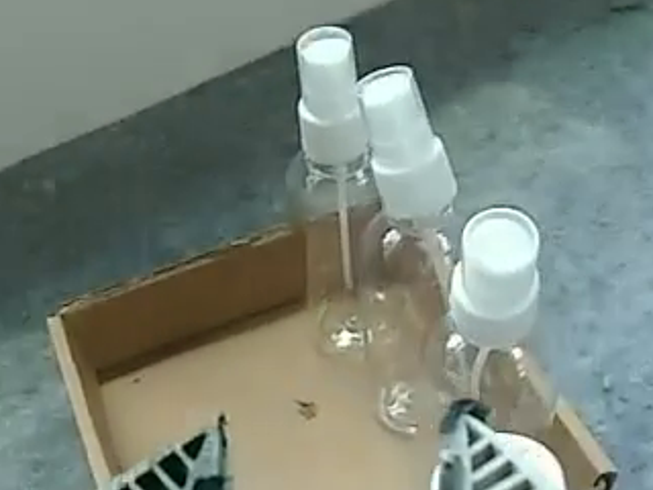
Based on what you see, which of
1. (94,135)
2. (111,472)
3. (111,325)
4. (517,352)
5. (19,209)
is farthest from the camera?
(94,135)

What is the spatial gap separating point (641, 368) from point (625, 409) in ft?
0.069

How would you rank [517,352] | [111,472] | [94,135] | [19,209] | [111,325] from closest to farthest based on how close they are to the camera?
[517,352]
[111,472]
[111,325]
[19,209]
[94,135]

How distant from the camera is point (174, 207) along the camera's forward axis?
457mm

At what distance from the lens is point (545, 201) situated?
0.438 meters

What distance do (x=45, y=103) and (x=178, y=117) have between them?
0.072 m

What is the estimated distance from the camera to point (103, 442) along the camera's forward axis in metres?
0.326

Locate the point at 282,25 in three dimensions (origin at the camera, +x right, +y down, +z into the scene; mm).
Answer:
(-26, -127, 546)

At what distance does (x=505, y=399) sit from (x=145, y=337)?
0.161 m

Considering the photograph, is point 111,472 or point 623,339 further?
point 623,339

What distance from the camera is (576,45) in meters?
0.526

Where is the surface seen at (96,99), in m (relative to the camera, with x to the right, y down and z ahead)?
(-0.125, -0.080, 0.501)

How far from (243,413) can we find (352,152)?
0.377 ft

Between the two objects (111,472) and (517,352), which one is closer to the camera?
(517,352)

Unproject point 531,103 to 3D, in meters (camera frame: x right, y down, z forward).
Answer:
(0.105, -0.072, 0.493)

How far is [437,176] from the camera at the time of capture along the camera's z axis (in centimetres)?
29.3

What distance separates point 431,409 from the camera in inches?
13.99

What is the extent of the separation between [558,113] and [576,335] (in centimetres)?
15.0

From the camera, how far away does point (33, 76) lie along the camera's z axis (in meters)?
0.474

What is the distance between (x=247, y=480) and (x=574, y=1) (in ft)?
1.191

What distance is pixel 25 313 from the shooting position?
1.347 ft

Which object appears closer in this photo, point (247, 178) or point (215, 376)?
point (215, 376)

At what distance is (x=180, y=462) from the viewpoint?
120 millimetres
